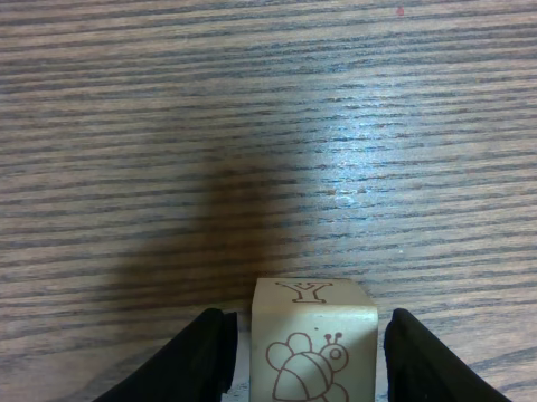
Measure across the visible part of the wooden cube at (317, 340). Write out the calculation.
Actual span: about 2.9 cm
Edge pixels: (252, 340), (376, 340)
Span in the image = 376 - 252 = 124 px
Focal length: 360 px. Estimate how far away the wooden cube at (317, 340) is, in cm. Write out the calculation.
Depth = focal length * actual span / span in the image = 360 * 2.9 / 124 = 8.4 cm
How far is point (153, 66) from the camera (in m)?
0.112
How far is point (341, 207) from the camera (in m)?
0.117
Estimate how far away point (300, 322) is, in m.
0.083
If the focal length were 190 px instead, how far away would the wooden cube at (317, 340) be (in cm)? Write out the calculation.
Depth = focal length * actual span / span in the image = 190 * 2.9 / 124 = 4.4 cm
